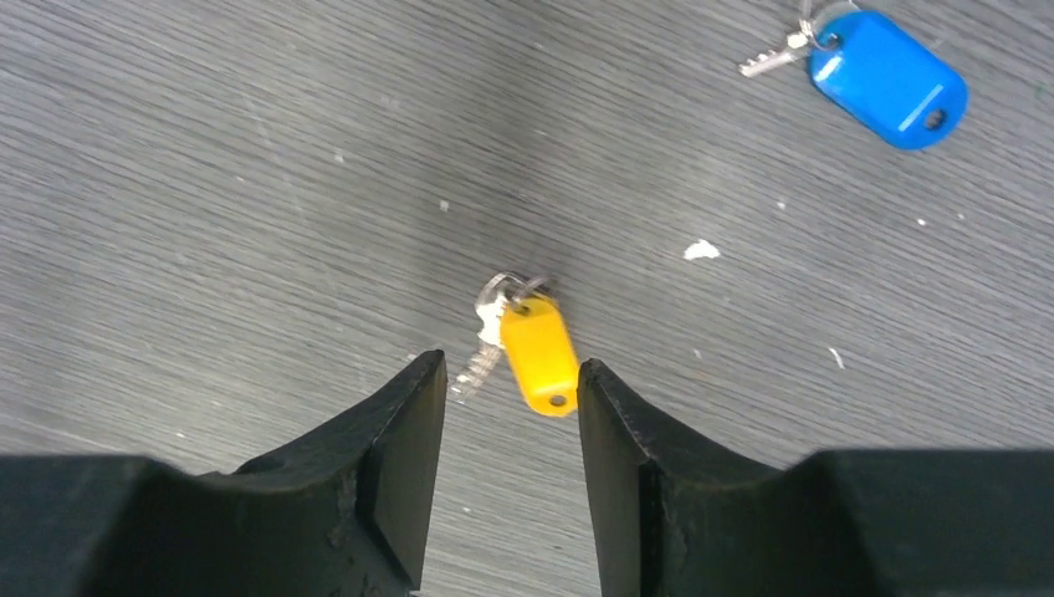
Q: How long do you think the yellow tag near (540, 351) is?
A: Around 43 mm.
Q: I'm about to grab the yellow tag near (540, 351). How wide is it?
A: Around 22 mm.
